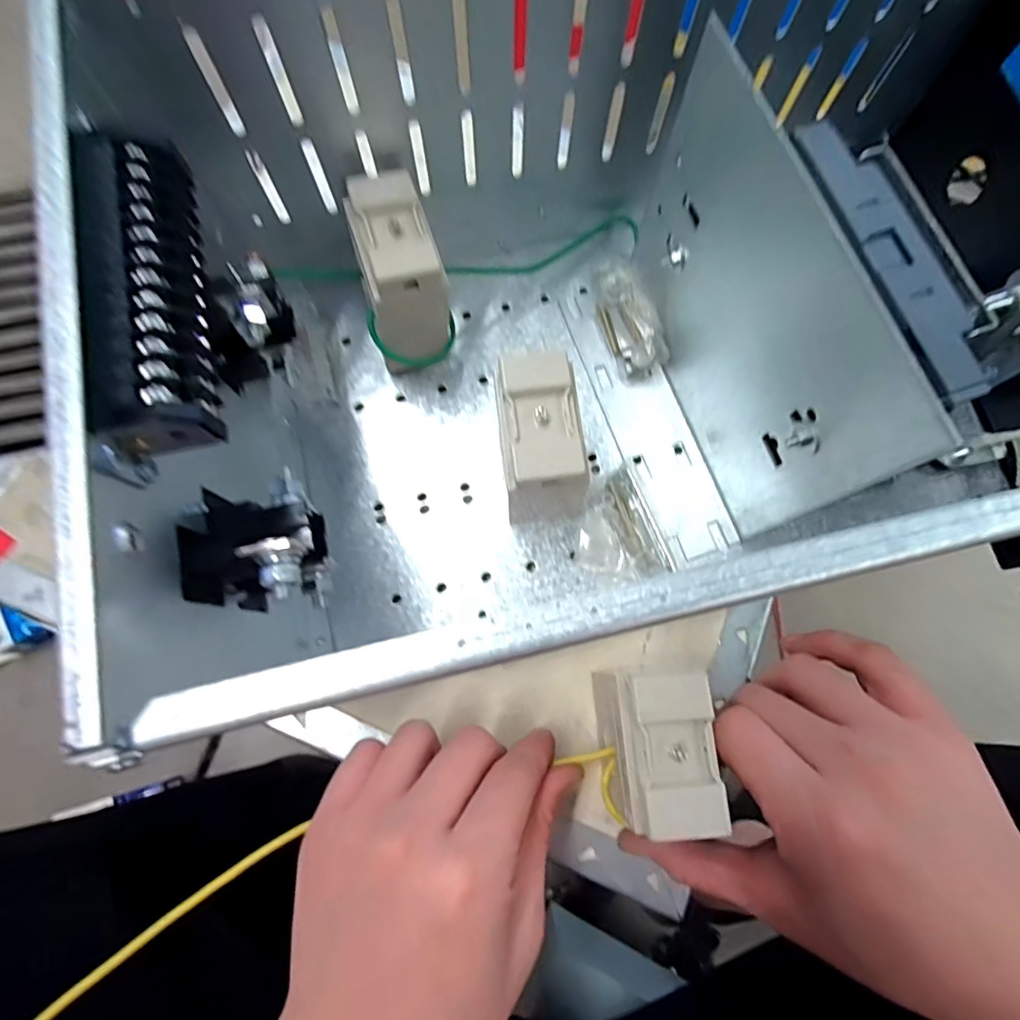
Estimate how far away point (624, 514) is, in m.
0.294
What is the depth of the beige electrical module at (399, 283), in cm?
29.0
